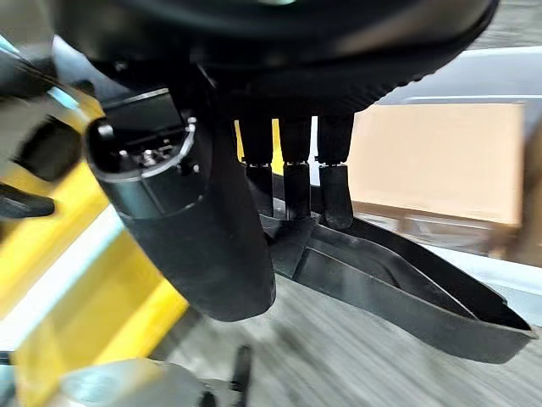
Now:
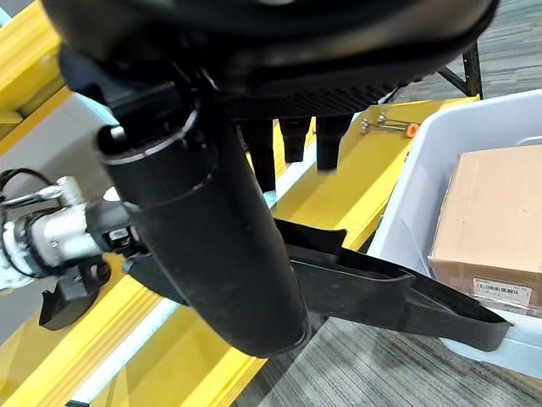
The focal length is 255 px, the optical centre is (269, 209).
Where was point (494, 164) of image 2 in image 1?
[385, 122]
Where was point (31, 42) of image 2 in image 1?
out of view
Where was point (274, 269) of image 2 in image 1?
on the gripper
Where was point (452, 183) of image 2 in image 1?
[353, 136]
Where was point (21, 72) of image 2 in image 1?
out of view
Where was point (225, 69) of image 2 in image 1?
on the gripper
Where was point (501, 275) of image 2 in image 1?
[376, 211]
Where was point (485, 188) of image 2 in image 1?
[376, 142]
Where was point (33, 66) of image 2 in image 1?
out of view
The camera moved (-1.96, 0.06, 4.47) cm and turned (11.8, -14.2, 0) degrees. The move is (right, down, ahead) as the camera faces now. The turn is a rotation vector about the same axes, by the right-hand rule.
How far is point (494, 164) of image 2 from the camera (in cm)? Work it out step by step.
Same point in image 1: (385, 122)
Lens distortion: small
Without the rotation = (385, 122) rotated by (-11.8, 14.2, 0) degrees = (464, 169)
Parallax in x = 464 − 494 = -30 px
Pixels from centre = 464 − 269 = 195 px
Depth = (focal length × move right − pixels from centre × move ahead) ÷ parallax = (255 × (-1.96) − 195 × 4.47) ÷ (-30) = (-499.8 − 871.65) ÷ (-30) = -1371.45 ÷ (-30) = 45.7 cm
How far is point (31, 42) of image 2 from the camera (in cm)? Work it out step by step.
Same point in image 1: out of view, so can't triangulate
Depth by eye ≈ 29.3 cm
